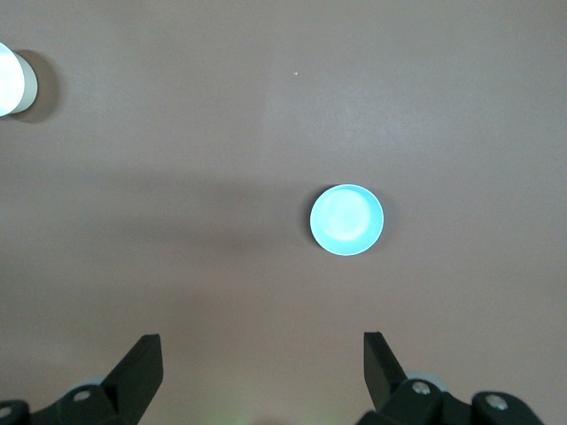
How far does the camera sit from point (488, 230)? 59.2 centimetres
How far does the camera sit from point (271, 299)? 63.8 centimetres
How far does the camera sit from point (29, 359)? 69.0 centimetres
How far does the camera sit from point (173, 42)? 56.2 centimetres
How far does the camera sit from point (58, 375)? 69.4 centimetres
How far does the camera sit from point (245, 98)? 57.3 centimetres
